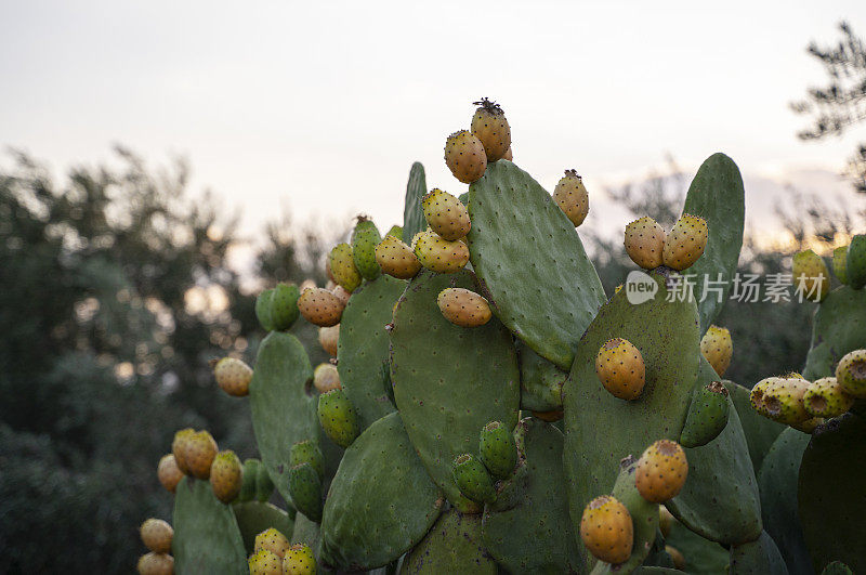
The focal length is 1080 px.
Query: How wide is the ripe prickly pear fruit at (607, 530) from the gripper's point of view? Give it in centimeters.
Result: About 5 cm.
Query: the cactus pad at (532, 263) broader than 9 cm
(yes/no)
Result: Yes.
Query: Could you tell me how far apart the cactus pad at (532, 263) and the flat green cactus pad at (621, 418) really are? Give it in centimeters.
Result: About 24 cm.
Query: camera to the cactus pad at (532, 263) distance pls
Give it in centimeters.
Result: About 133 cm.
